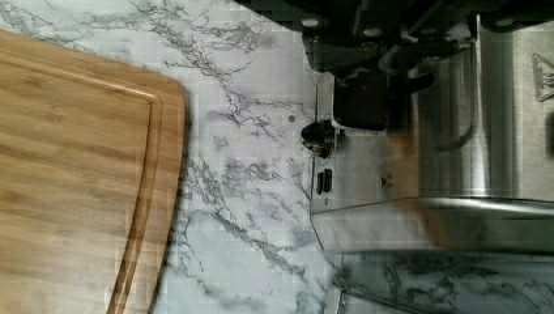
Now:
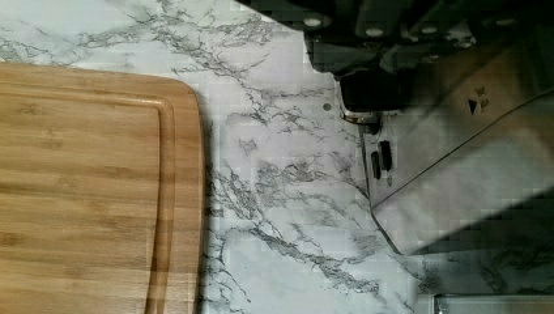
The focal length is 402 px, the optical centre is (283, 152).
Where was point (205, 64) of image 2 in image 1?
[194, 62]
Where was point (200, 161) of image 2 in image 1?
[180, 153]
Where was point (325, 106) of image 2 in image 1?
[291, 118]
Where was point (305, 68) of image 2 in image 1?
[279, 81]
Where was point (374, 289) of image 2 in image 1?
[300, 273]
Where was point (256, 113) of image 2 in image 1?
[232, 114]
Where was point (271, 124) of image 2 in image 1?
[242, 127]
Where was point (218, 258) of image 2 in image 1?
[183, 233]
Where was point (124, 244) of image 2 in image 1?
[109, 213]
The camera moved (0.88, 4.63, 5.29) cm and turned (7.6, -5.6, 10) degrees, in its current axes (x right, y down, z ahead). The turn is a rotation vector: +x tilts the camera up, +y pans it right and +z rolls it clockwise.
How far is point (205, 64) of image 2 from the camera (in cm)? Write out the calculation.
Same point in image 1: (194, 62)
Lens distortion: small
Without the rotation = (194, 62) rotated by (-7.6, 5.6, -10) degrees = (226, 130)
Shift in y = 130 − 64 = 66 px
Pixels from centre = 130 − 152 = -22 px
Depth = (focal length × move down − pixels from centre × move ahead) ÷ shift = (402 × 4.63 − (-22) × 5.29) ÷ 66 = (1861.26 − (-116.38)) ÷ 66 = 1977.64 ÷ 66 = 30.0 cm
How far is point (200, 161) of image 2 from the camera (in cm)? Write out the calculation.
Same point in image 1: (180, 153)
Lens distortion: small
Without the rotation = (180, 153) rotated by (-7.6, 5.6, -10) degrees = (226, 220)
Shift in y = 220 − 161 = 59 px
Pixels from centre = 220 − 152 = 68 px
Depth = (focal length × move down − pixels from centre × move ahead) ÷ shift = (402 × 4.63 − 68 × 5.29) ÷ 59 = (1861.26 − 359.72) ÷ 59 = 1501.54 ÷ 59 = 25.4 cm
